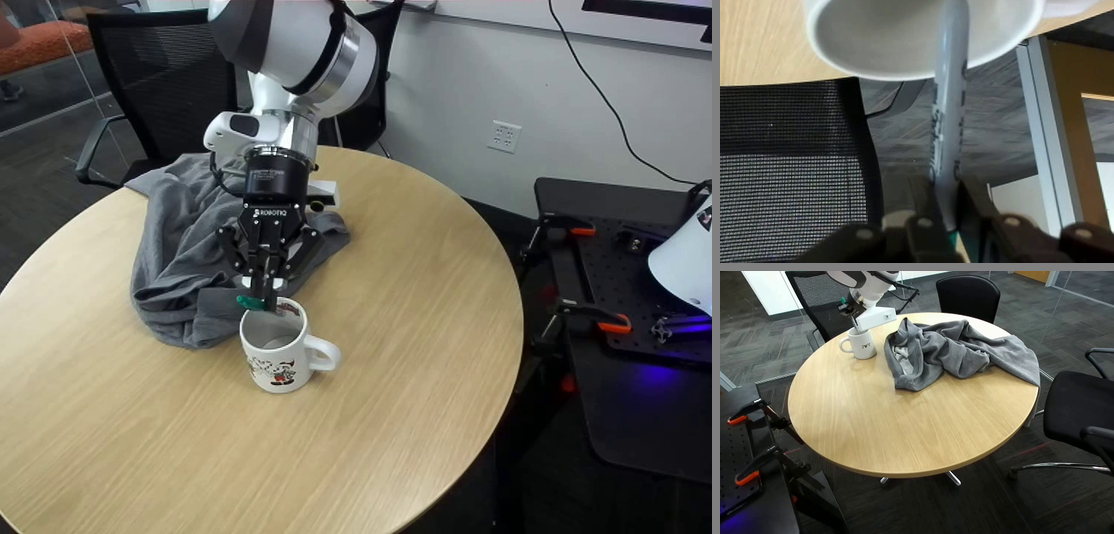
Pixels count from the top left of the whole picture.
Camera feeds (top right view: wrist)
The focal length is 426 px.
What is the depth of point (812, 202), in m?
0.852
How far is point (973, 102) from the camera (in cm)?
271.3
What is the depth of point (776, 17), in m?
0.316
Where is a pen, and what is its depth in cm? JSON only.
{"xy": [951, 87], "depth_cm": 15.4}
